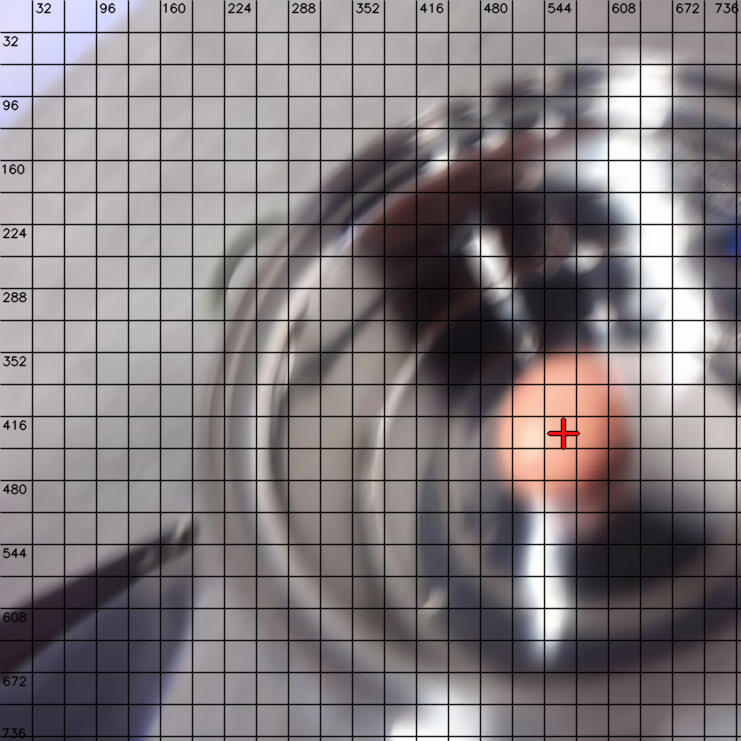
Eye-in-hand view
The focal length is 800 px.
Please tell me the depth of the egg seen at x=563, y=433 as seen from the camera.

11.2 inches

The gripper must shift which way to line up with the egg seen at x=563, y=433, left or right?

right

